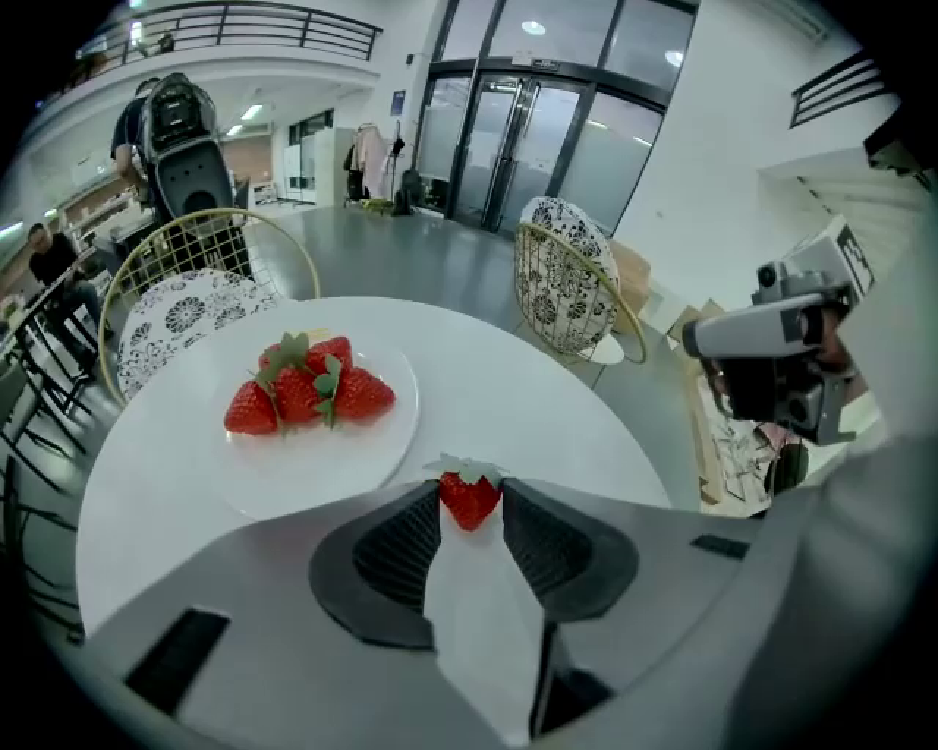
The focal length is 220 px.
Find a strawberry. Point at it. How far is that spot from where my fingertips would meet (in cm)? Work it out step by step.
Where the fingertips would meet: at (487, 474), depth ≈ 11.0 cm
Strawberry: at (362, 397), depth ≈ 12.0 cm
Forward = object depth - fingertip depth = 12.0 - 11.0 = 1.0 cm
Right of the fingertips ≈ -7.2 cm
Down from the fingertips ≈ -3.9 cm
Straight-line distance = √(forward² + right² + down²) = √(1.0² + (-7.2)² + (-3.9)²) = 8.2 cm
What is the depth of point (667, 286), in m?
2.01
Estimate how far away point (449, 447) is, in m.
0.14
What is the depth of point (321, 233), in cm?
223.6
